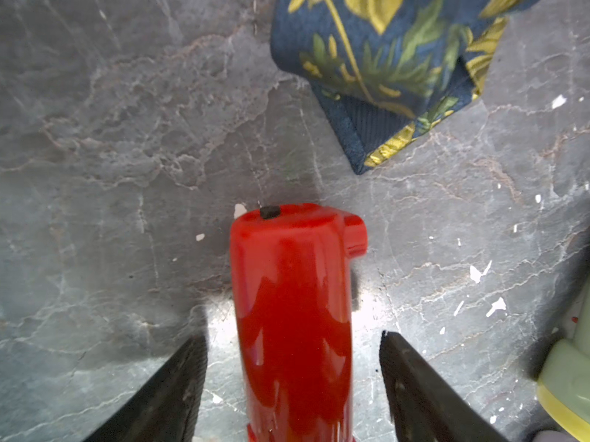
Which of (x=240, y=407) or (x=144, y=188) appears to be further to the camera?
(x=240, y=407)

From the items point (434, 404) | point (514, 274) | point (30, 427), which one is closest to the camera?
point (434, 404)

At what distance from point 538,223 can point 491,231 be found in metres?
0.025

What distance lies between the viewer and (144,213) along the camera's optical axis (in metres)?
0.080

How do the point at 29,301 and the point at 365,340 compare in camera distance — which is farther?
the point at 365,340

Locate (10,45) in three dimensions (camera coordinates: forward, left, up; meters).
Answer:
(0.063, 0.074, 0.043)

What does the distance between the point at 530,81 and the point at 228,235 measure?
12.5 cm

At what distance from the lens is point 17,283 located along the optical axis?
0.078 m

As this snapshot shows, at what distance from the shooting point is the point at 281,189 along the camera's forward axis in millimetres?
85

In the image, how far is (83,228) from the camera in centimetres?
7.8

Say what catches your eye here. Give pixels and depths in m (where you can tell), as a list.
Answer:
- red flashlight (291,305)
- desk (93,152): 0.073 m
- patterned necktie (382,68)

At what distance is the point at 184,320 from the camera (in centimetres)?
9.2

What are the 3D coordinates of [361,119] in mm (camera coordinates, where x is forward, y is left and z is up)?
(78, -21, 31)

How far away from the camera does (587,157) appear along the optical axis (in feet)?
0.349

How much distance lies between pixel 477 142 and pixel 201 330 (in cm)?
12.5

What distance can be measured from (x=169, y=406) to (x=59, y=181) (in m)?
0.071

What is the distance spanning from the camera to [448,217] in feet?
0.333

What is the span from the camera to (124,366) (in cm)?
9.2
